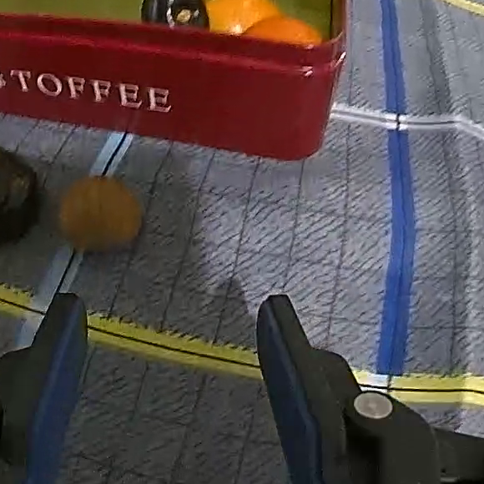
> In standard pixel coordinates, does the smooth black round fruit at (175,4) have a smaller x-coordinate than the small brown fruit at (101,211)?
no
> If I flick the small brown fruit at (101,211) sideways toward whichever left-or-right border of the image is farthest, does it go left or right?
right
